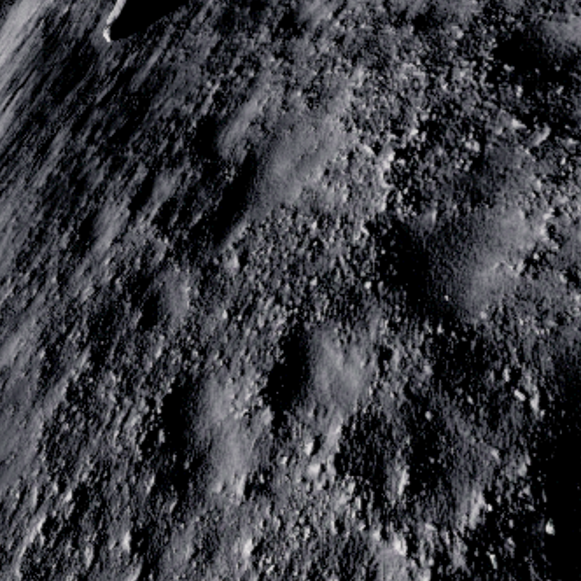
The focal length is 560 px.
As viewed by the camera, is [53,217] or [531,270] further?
[53,217]

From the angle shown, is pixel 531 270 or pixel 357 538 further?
pixel 531 270

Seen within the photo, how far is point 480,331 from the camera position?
3.45 metres

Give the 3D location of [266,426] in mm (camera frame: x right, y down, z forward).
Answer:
(-162, 889, 3999)

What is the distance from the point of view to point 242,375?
4398 millimetres

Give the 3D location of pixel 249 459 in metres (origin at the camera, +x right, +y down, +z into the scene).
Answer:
(-0.27, 1.08, 3.93)

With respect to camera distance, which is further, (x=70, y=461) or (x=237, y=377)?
(x=70, y=461)

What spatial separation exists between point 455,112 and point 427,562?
333 centimetres

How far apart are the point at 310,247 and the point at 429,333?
1477 millimetres

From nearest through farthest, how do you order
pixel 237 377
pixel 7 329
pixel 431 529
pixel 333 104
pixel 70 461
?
pixel 431 529 < pixel 237 377 < pixel 70 461 < pixel 333 104 < pixel 7 329

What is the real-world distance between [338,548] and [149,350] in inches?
104

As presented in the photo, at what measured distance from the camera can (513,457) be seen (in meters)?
2.97

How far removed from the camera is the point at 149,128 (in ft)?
28.1

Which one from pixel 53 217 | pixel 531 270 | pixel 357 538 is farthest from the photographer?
pixel 53 217

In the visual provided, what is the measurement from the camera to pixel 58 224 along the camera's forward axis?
8.37 m

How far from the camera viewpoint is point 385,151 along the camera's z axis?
4.84 m

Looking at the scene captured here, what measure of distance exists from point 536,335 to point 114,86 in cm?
966

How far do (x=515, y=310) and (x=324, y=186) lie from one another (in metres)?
2.27

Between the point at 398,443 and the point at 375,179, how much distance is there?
227 cm

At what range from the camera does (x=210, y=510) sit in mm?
3885

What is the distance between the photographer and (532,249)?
355 centimetres

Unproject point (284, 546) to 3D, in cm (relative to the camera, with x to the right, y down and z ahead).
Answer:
(-4, 142, 344)

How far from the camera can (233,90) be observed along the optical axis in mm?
7508
